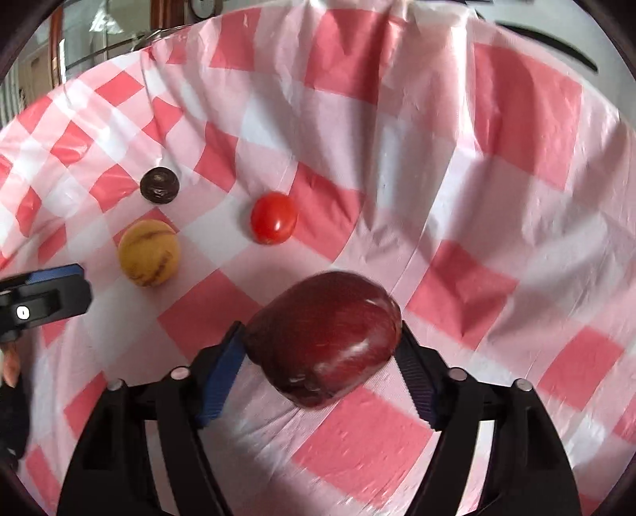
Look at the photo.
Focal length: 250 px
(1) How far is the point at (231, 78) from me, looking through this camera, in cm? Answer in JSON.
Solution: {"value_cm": 14.2}
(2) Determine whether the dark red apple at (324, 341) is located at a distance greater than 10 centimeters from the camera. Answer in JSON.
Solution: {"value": false}
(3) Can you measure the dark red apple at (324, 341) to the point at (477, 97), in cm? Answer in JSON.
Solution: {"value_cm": 11.7}
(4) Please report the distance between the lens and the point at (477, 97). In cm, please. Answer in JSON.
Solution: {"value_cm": 7.0}
